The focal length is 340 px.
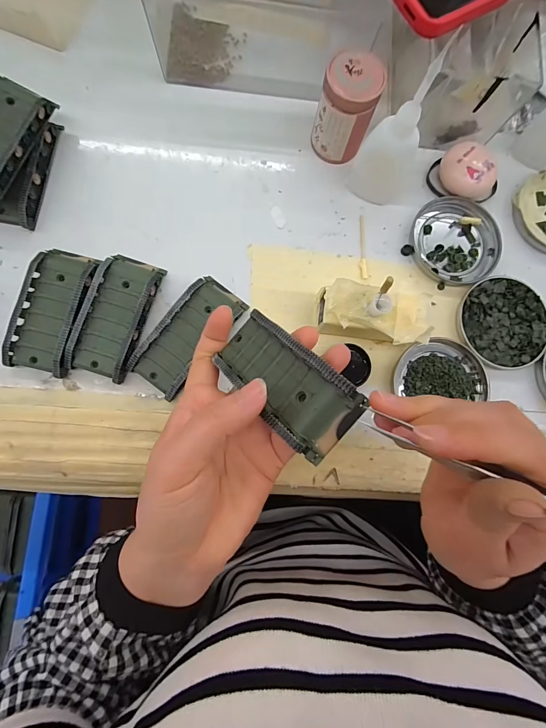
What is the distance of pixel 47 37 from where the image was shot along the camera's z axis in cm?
30.4

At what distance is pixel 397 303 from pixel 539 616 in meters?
0.212

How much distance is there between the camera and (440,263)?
303mm

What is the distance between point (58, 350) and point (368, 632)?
10.88 inches

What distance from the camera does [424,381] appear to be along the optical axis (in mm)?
282

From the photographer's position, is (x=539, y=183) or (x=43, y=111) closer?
(x=43, y=111)

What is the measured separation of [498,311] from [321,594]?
26.7 centimetres

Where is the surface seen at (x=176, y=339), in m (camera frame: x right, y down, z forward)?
(-0.076, -0.019, 0.267)

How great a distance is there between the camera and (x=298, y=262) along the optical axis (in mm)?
295

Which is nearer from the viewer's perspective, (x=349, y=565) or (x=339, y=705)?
(x=339, y=705)

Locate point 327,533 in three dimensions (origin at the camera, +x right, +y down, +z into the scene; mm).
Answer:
(55, 169, 340)

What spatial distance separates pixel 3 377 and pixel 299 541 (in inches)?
11.45

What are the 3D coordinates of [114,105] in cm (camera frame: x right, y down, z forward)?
(-14.0, -22.9, 30.2)

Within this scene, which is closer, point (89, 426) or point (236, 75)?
point (89, 426)

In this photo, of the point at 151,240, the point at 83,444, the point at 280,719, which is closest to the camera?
the point at 280,719

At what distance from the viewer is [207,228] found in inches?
11.50

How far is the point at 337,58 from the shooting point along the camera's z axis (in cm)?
25.0

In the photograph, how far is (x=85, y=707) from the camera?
0.216m

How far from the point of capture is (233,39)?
31.5 centimetres

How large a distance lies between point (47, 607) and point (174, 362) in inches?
7.62

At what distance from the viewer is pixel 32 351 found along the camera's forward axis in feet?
0.847

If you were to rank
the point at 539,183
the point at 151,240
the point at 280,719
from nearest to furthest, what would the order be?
the point at 280,719, the point at 151,240, the point at 539,183

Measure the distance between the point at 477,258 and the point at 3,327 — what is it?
0.396 m
